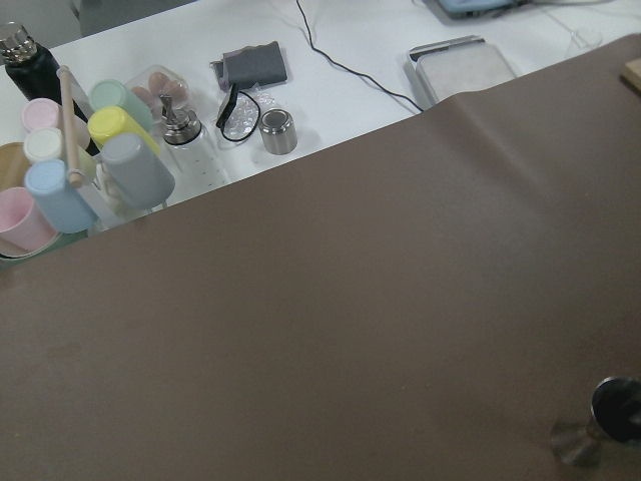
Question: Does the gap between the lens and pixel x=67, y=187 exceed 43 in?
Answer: No

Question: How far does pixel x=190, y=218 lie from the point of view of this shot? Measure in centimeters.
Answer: 60.0 cm

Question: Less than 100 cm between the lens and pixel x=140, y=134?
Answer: Yes

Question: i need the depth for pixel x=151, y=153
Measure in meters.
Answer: 0.619 m

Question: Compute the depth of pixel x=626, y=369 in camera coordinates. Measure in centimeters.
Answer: 43.2 cm

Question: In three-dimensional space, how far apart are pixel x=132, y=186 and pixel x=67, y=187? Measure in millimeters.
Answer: 77 mm

